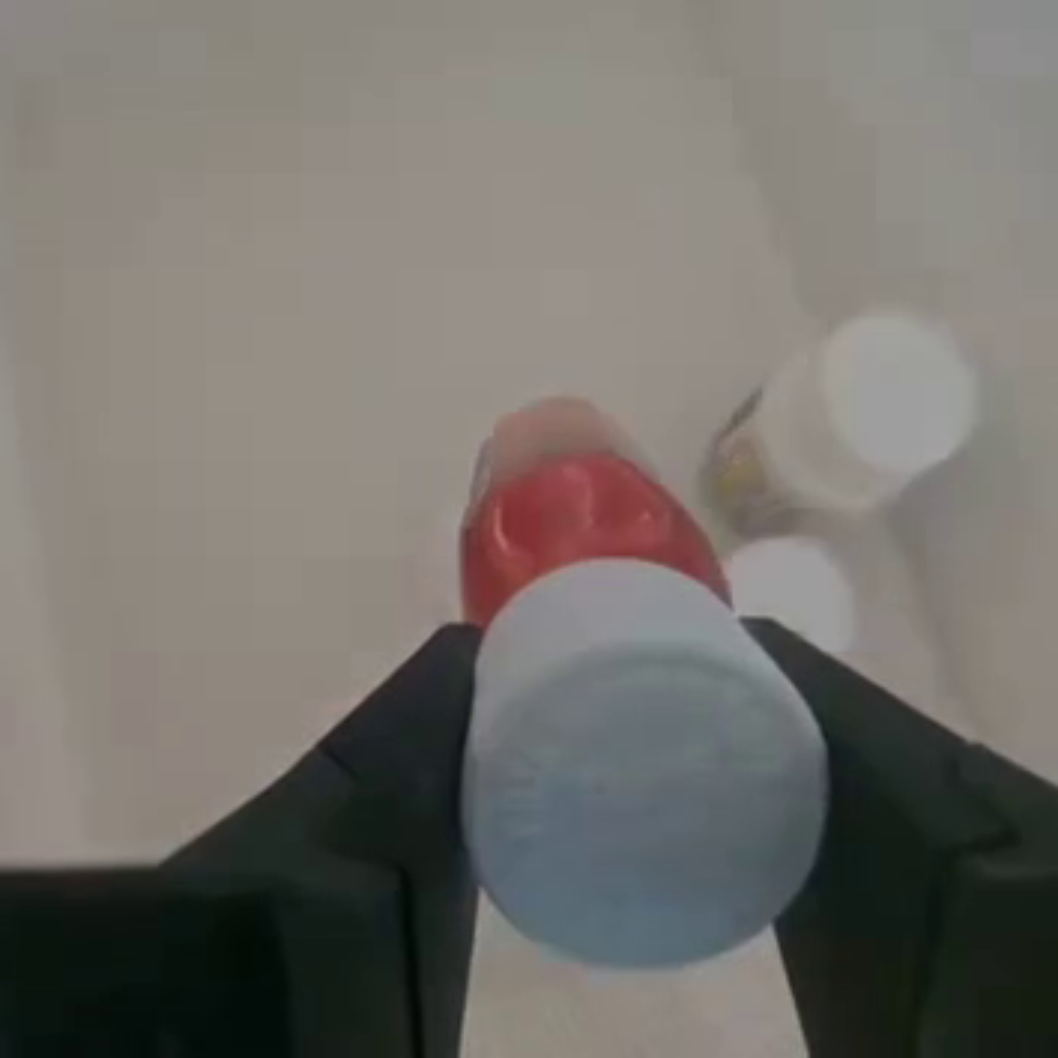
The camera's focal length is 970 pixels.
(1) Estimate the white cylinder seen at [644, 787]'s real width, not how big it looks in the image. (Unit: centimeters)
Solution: 2.8
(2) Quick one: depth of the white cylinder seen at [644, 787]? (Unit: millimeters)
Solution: 75
